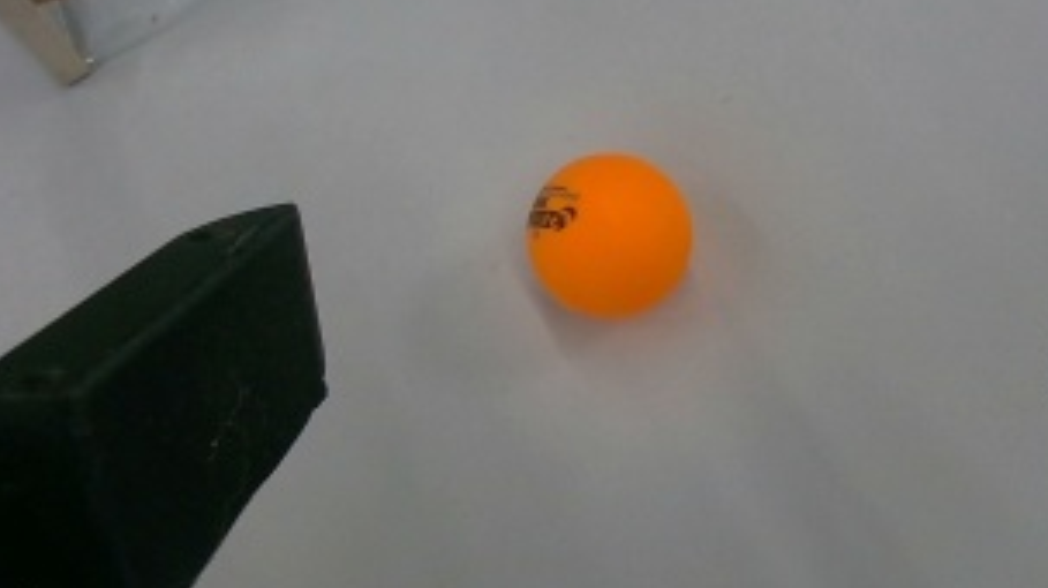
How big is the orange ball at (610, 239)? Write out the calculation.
Real span ≈ 3.9 cm
Opposite edges: (610, 153), (610, 319)
Span in pixels = 319 - 153 = 166 px
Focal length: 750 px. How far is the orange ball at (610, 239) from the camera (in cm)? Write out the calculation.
Depth = focal length · real span / span in pixels = 750 · 3.9 / 166 = 17.6 cm
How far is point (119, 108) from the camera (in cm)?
23.4
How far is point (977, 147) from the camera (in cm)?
20.7
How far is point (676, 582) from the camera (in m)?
0.17
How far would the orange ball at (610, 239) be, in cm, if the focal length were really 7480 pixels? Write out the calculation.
Depth = focal length · real span / span in pixels = 7480 · 3.9 / 166 = 175.7 cm
